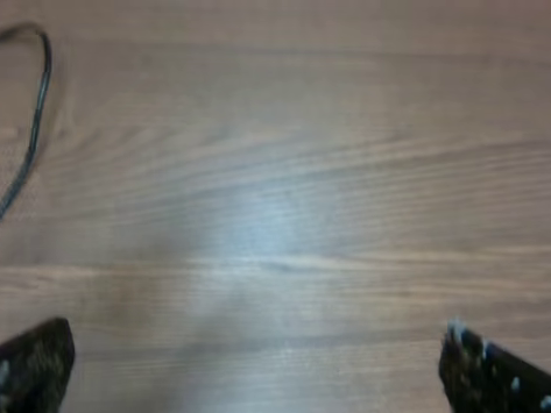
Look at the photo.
> Give the depth of the spot at (167, 348) relative to the camera. (in mm)
316 mm
> How far does the spot at (78, 396) sit from the spot at (167, 348) (mm)?
77 mm
> Checking: how far is the spot at (339, 119) from my camera right now (mm)?
385 mm
> Of the spot at (239, 287) and the spot at (534, 48), which is a longer way from the camera?
The spot at (534, 48)
